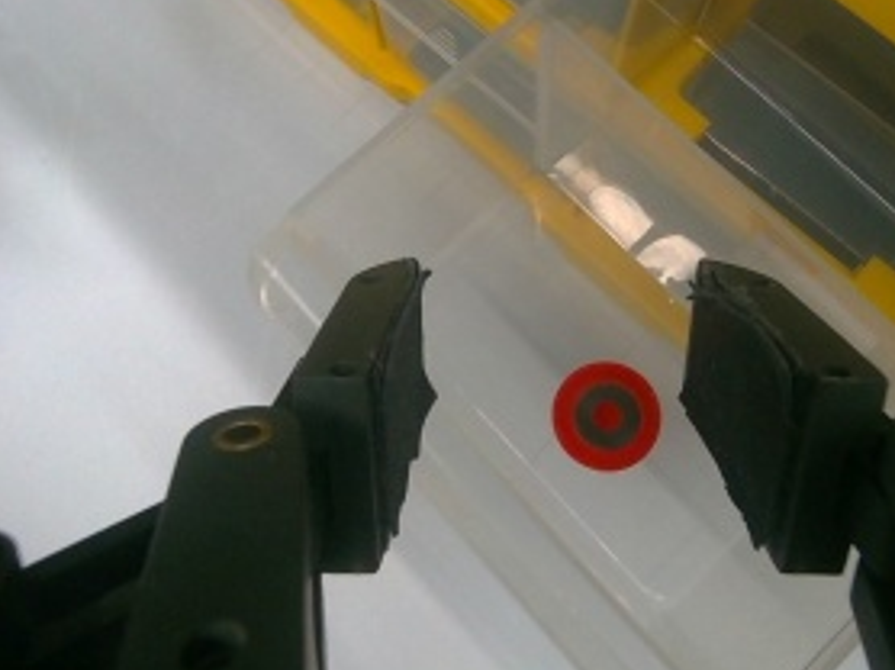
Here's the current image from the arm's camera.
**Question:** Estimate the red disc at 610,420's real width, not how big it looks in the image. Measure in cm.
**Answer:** 2.8 cm

